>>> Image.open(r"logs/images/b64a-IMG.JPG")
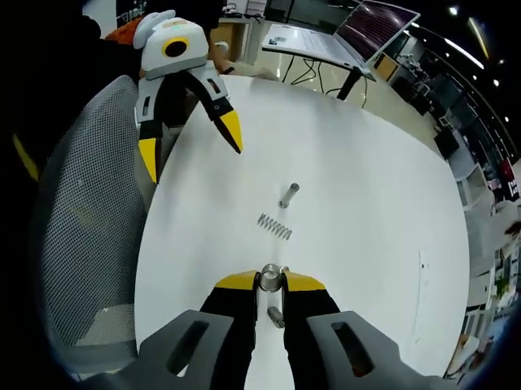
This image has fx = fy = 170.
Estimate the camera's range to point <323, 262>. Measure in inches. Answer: around 9.5 inches
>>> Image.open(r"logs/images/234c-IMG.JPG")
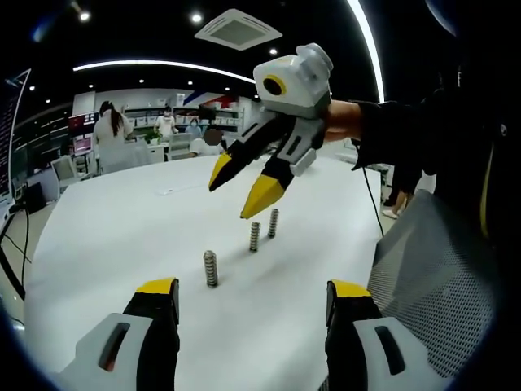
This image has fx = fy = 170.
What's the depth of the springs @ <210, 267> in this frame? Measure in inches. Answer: around 7.7 inches
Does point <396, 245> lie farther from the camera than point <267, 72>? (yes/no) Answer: yes
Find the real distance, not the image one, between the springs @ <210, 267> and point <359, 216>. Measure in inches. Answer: around 17.6 inches
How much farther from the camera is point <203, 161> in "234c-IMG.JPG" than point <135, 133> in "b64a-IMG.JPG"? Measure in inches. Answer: 33.7 inches
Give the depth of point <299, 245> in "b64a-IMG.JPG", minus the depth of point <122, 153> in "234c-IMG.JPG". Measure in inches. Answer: -33.1 inches
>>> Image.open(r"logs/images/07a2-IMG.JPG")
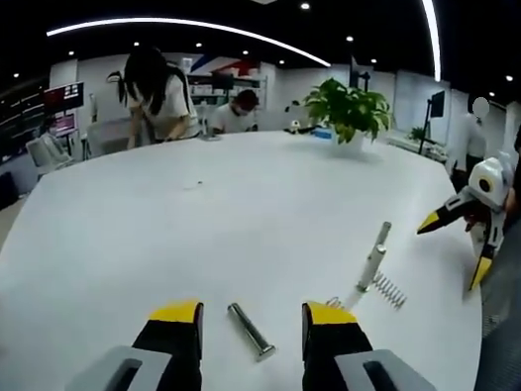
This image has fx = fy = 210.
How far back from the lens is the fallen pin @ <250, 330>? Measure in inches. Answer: around 5.9 inches
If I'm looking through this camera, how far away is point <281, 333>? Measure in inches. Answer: around 6.1 inches
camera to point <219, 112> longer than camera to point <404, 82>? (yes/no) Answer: no
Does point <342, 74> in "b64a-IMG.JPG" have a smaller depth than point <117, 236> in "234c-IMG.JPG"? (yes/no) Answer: no
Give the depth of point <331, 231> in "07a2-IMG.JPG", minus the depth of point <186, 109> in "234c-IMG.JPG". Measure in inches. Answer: -168.3 inches
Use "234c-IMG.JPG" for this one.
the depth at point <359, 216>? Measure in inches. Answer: around 17.8 inches
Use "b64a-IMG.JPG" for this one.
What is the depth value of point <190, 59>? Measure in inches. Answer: around 5.1 inches
